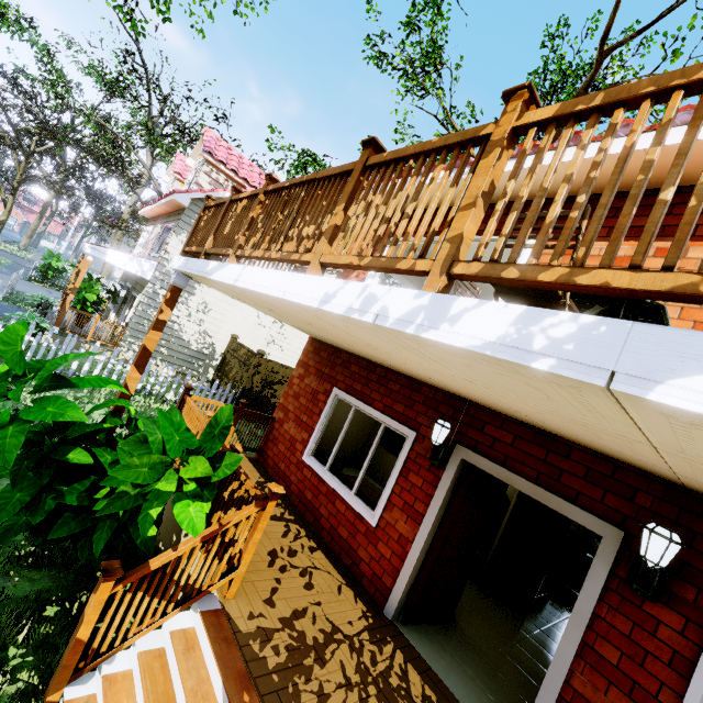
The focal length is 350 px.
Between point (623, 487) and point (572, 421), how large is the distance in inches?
73.2

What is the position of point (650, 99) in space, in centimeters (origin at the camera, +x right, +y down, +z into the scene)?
(107, -90, 125)

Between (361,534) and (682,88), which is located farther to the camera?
(361,534)

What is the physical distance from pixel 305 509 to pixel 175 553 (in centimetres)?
308

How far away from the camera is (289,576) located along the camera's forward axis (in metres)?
4.17

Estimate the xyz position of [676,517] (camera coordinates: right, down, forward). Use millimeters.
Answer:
(2664, 1366, 2885)

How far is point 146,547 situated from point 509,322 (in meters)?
3.86

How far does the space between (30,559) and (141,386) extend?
286 inches

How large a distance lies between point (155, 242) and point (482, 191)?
16.1 metres

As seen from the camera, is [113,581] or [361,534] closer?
[113,581]

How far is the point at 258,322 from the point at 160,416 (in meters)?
13.0

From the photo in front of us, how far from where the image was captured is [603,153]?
1.30 m

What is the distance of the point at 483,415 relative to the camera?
14.1 feet

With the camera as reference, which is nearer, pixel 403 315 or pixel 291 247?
pixel 403 315

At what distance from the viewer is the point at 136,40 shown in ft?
121

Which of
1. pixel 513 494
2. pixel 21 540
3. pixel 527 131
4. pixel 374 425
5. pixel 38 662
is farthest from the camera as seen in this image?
pixel 374 425

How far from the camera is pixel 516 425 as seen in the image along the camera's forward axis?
13.1 ft

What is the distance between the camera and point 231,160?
13.8 metres

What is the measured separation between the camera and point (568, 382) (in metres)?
1.13

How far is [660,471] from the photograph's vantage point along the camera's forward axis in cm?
260

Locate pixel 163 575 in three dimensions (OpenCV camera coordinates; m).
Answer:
(-2.29, 2.72, 4.28)

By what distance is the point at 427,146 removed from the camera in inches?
80.0

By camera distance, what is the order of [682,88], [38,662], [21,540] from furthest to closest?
1. [21,540]
2. [38,662]
3. [682,88]
